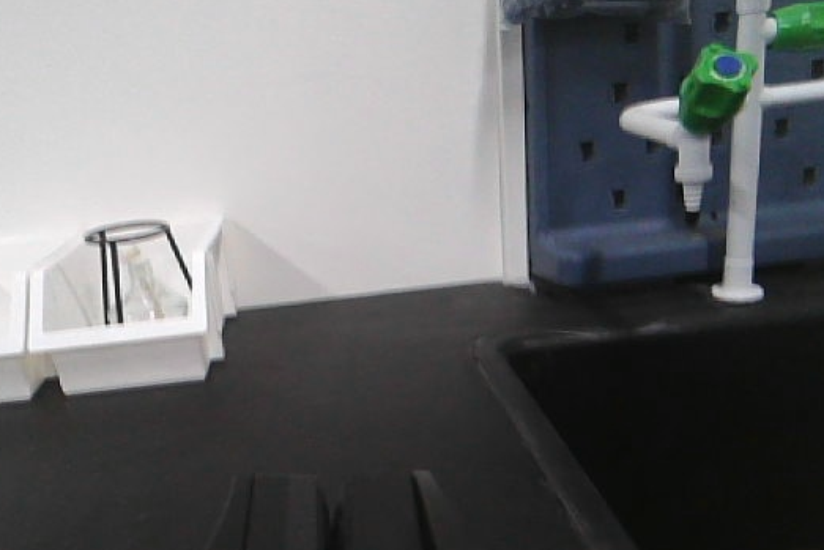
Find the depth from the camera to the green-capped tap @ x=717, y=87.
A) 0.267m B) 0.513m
B) 0.513m
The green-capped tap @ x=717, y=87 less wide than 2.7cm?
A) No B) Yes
A) No
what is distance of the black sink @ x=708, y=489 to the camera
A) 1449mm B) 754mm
B) 754mm
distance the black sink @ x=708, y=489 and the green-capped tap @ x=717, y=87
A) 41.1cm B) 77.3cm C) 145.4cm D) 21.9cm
A) 41.1cm
